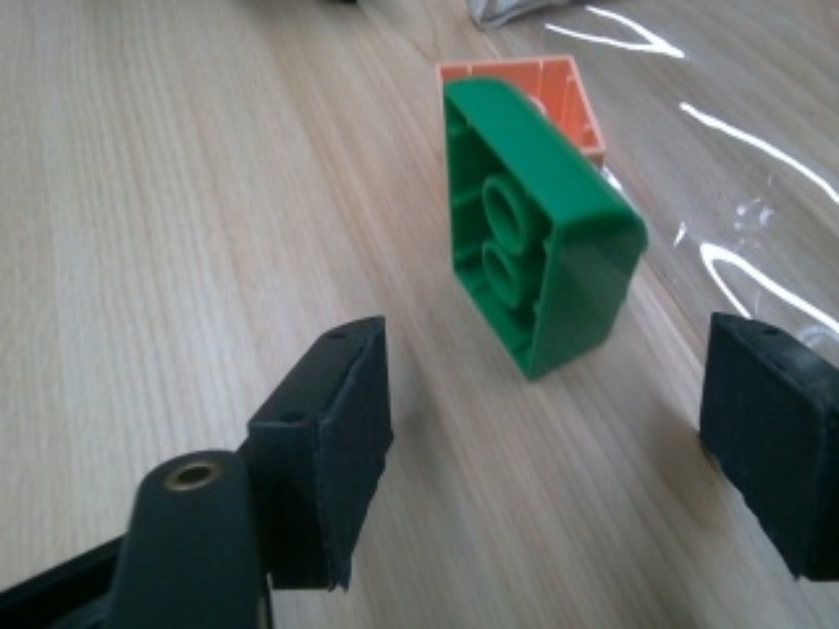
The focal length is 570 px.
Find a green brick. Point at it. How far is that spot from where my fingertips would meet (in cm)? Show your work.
Where the fingertips would meet: pixel (545, 358), depth ≈ 11.2 cm
Green brick: pixel (525, 281), depth ≈ 9.4 cm
Forward = object depth − fingertip depth = 9.4 − 11.2 = -1.8 cm
Right of the fingertips ≈ -0.5 cm
Down from the fingertips ≈ -1.4 cm
Distance = √(forward² + right² + down²) = √((-1.8)² + (-0.5)² + (-1.4)²) = 2.3 cm
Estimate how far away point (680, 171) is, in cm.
14.2
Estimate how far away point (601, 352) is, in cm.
11.5
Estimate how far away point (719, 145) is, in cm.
14.7
